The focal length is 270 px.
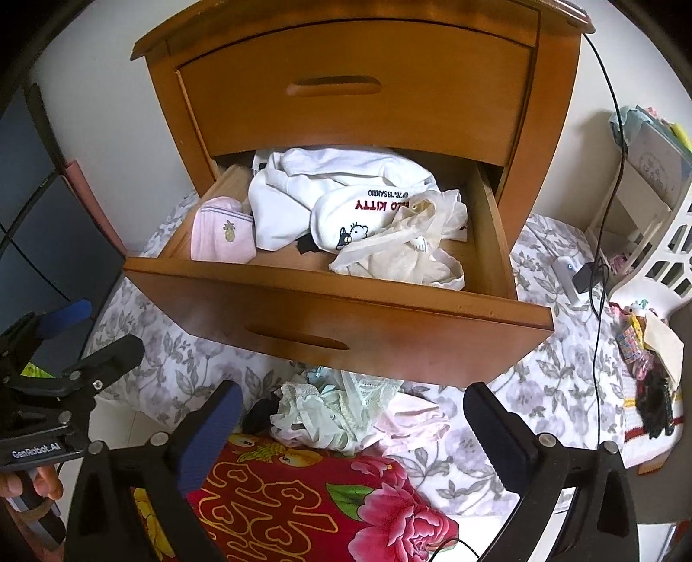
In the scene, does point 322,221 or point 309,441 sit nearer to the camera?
point 322,221

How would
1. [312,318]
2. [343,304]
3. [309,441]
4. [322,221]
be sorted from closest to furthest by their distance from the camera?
[343,304] < [312,318] < [322,221] < [309,441]

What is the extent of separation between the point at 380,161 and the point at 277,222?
135mm

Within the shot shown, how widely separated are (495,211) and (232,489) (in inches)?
14.93

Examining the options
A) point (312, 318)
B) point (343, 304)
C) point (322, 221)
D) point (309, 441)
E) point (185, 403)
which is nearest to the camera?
point (343, 304)

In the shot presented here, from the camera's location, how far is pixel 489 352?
17.8 centimetres

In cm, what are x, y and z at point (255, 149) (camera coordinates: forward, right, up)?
(27.8, -12.0, 19.6)

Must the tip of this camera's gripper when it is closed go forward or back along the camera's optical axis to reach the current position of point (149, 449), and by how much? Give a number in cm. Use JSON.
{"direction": "back", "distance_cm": 7.3}

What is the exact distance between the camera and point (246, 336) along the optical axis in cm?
26.0

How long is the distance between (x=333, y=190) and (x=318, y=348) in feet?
0.528

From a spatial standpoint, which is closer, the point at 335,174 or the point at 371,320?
the point at 371,320

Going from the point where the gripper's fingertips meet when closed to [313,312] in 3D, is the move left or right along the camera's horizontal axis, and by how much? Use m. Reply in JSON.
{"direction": "left", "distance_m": 0.027}

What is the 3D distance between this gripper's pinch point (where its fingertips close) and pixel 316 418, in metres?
0.175

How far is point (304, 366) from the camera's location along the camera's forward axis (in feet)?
1.347

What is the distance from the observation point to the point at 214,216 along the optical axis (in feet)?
0.901

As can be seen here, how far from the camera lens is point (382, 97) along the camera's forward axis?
0.202m

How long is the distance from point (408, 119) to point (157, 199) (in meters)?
1.170

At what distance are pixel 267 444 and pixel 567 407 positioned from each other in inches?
19.08

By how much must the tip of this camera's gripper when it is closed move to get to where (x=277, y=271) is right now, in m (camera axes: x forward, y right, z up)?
(0.040, -0.049, 0.058)

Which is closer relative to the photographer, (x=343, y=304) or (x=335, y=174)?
(x=343, y=304)

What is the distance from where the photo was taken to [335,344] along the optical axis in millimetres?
224

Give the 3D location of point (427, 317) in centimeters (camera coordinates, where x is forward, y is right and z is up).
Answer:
(15.5, 4.6, -0.8)

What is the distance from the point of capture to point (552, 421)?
1.048 feet

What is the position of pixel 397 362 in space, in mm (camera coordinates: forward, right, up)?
(231, 41, -52)

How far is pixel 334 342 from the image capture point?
0.723ft

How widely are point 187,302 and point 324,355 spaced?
144 millimetres

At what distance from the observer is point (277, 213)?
0.875 feet
